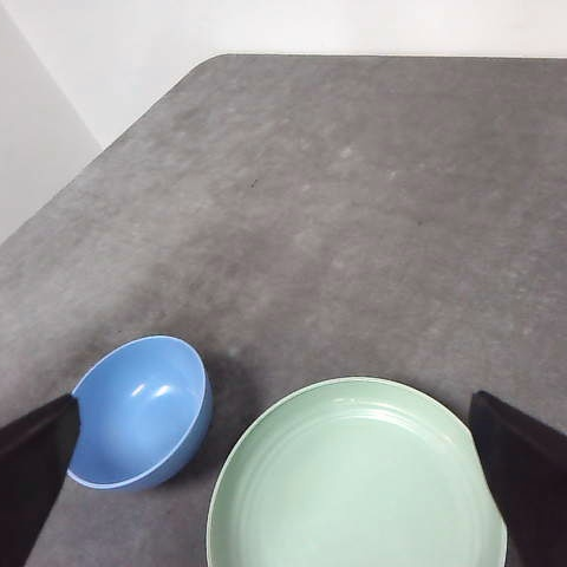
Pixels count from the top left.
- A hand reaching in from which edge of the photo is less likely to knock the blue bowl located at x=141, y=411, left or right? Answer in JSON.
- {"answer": "right"}
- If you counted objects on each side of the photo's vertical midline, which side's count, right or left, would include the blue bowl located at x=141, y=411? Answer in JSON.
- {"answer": "left"}
